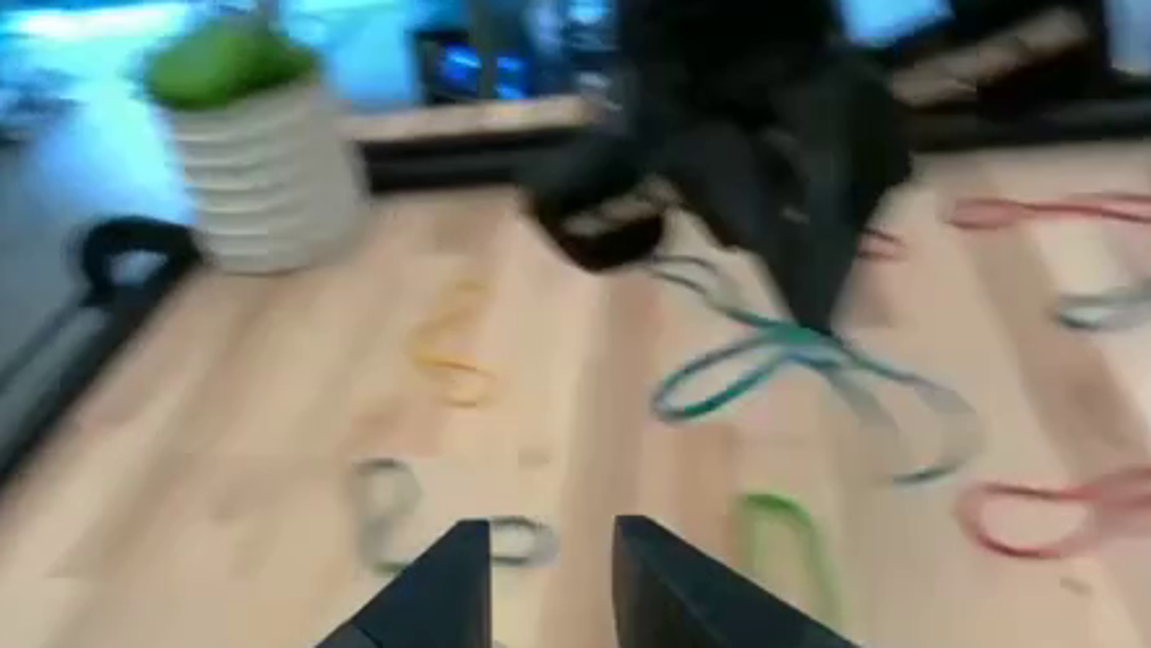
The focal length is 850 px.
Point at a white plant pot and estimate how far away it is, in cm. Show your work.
Position in the image: (272, 157)
Opposite edges: (252, 96), (294, 266)
Size in the image = sqrt((294 - 252)^2 + (266 - 96)^2) = 175 px
Physical size ≈ 12.2 cm
Depth = focal length * physical size / size in the image = 850 * 12.2 / 175 = 59.3 cm
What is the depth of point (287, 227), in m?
0.615
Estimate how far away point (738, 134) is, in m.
0.275
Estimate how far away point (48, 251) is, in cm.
281.6
